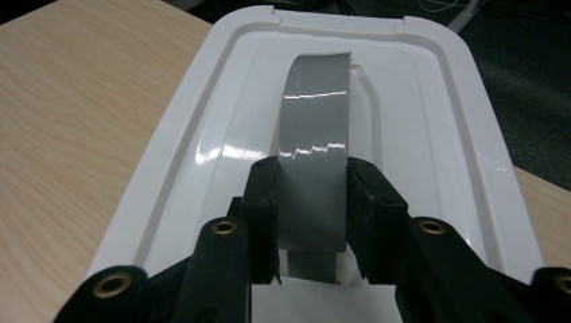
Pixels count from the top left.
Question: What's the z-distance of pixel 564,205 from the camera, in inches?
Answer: 10.7

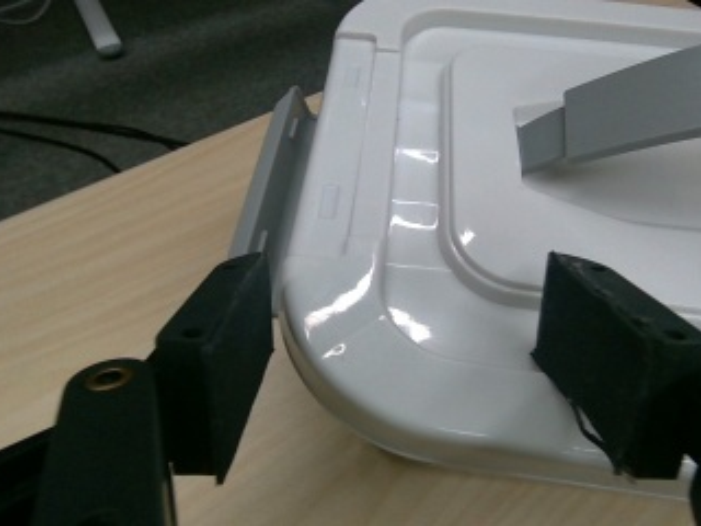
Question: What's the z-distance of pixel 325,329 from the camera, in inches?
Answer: 3.8

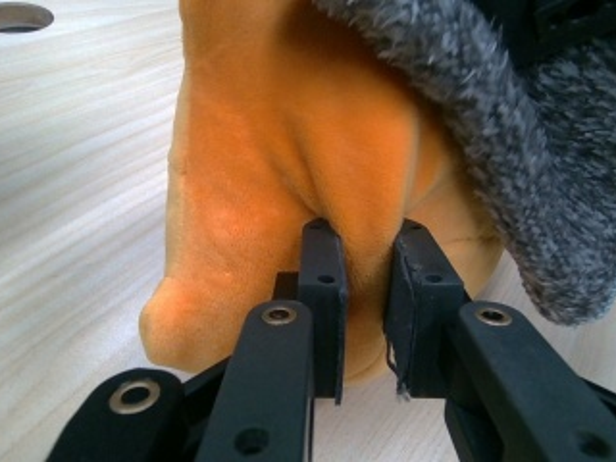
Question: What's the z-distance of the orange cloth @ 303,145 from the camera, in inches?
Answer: 3.7

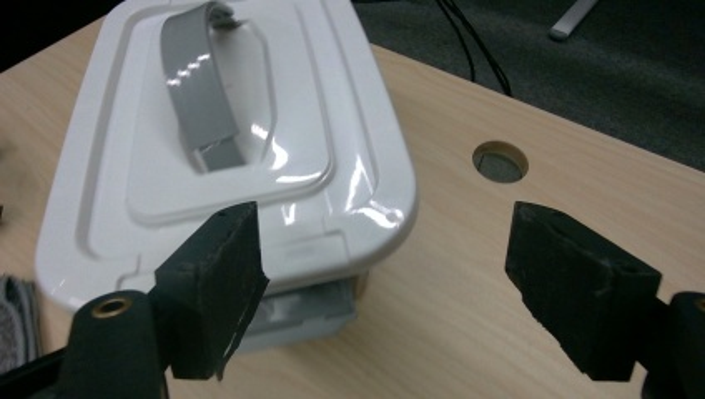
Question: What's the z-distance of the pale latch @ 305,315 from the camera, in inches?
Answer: 6.0

